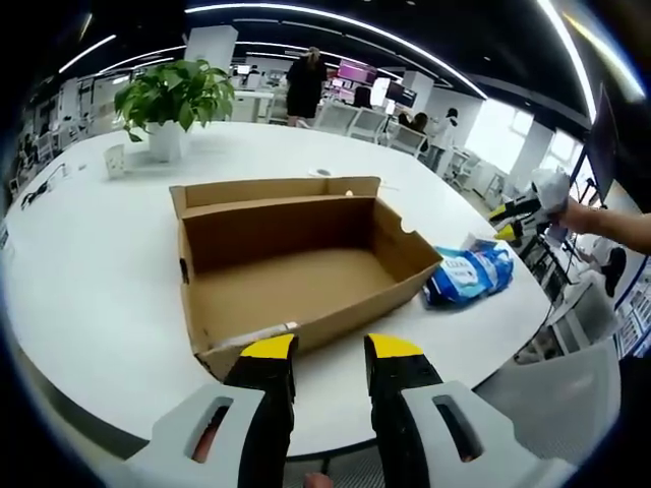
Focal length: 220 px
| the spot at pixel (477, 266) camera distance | 0.375 m |
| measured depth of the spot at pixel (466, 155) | 3.810 m |
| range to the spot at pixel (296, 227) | 0.294 m |
